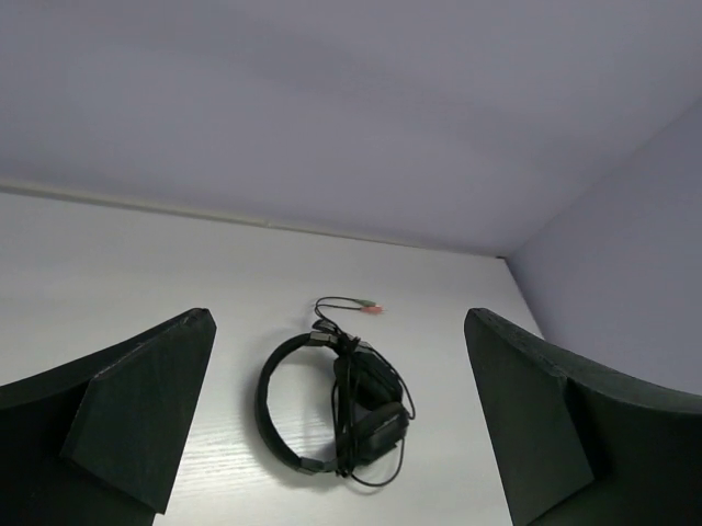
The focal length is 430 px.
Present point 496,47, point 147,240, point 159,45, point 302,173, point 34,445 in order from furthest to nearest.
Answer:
point 302,173 > point 147,240 > point 496,47 > point 159,45 > point 34,445

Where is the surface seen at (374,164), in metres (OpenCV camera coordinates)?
(0.030, -0.154, 0.635)

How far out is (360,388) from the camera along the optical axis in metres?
0.508

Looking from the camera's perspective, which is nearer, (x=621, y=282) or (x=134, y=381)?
(x=134, y=381)

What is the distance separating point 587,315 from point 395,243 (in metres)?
0.376

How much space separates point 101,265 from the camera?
0.502 m

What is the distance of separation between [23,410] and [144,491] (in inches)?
2.01

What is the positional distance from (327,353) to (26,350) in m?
0.330

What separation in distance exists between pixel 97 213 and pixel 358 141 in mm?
352

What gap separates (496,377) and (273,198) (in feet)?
1.859

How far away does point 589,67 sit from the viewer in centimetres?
57.0

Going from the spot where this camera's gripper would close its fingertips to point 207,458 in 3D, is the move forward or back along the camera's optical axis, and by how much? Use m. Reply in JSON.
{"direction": "forward", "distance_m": 0.286}

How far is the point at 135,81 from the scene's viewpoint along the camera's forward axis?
0.455m

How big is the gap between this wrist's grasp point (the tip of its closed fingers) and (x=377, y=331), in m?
0.504

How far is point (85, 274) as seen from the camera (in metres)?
0.487

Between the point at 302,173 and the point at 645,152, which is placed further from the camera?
the point at 645,152

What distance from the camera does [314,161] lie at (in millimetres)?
604

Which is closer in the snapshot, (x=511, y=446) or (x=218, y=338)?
(x=511, y=446)

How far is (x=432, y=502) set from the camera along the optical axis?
523mm

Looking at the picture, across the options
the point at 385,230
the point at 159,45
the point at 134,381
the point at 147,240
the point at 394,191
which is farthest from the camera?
the point at 385,230

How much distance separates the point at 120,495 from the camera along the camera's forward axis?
9.3cm

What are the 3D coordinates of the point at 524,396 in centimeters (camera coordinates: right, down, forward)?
(4.2, 3.1, 10.4)

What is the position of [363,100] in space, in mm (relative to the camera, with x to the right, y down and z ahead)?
(12, -213, 538)

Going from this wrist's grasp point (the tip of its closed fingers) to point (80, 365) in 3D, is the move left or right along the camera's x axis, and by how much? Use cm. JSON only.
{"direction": "left", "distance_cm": 5.3}

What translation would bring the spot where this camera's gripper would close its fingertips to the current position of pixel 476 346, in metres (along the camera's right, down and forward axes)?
(0.046, 0.009, -0.010)

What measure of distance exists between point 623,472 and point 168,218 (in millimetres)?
607

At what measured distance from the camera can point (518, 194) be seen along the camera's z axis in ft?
2.531
